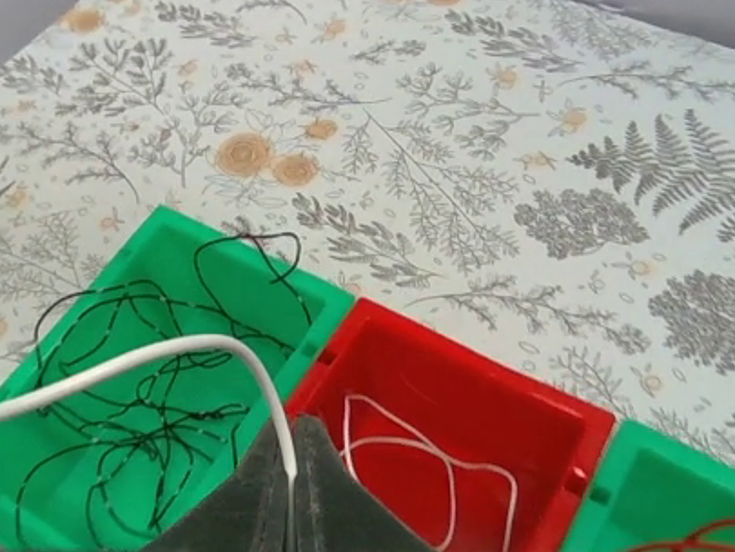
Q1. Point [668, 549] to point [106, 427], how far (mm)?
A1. Roughly 269 millimetres

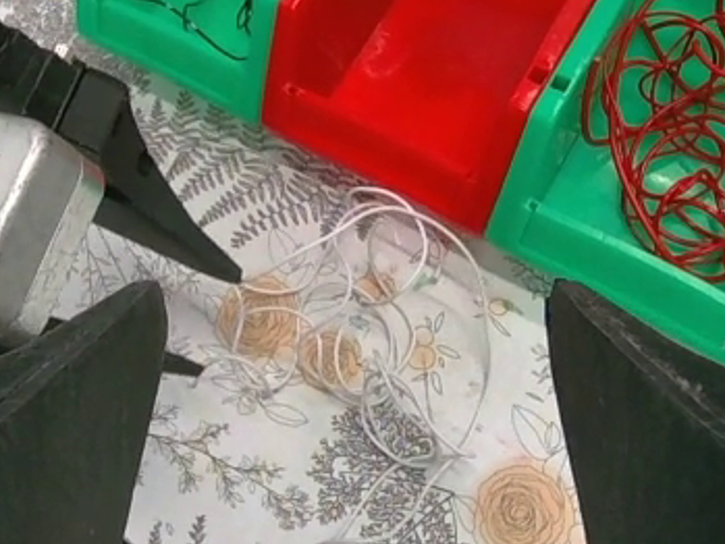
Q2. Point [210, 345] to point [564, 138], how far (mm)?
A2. Roughly 188 millimetres

